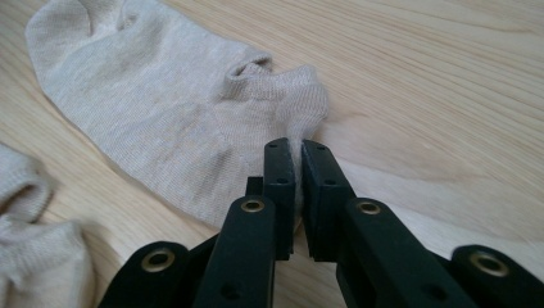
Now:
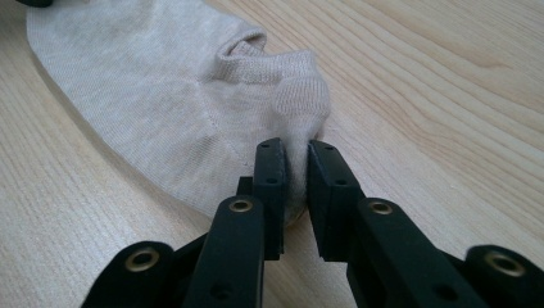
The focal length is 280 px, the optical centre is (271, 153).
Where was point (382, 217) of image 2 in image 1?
on the gripper
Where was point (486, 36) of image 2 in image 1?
[337, 74]
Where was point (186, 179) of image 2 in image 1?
moved
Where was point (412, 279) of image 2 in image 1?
on the gripper
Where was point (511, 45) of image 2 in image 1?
[365, 80]
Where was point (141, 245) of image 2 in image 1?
on the gripper
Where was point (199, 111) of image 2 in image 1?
moved
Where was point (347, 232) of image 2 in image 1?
on the gripper
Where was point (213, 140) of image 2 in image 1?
moved
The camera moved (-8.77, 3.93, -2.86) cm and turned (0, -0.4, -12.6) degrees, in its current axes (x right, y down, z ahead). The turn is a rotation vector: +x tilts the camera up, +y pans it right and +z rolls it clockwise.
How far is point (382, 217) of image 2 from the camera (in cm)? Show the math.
Match in image 1: it moves with the camera, so can't triangulate
Depth: about 6.4 cm
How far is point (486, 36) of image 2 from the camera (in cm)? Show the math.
Match in image 1: (337, 74)
Lens distortion: small
Without the rotation = (337, 74) rotated by (0, 0.4, 12.6) degrees = (355, 90)
Parallax in x = 355 - 486 = -131 px
Pixels from centre = 355 - 271 = 84 px
Depth = (focal length * move right - pixels from centre * move ahead) / parallax = (280 * (-8.77) - 84 * (-2.86)) / (-131) = (-2455.6 - (-240.24)) / (-131) = -2215.36 / (-131) = 16.9 cm
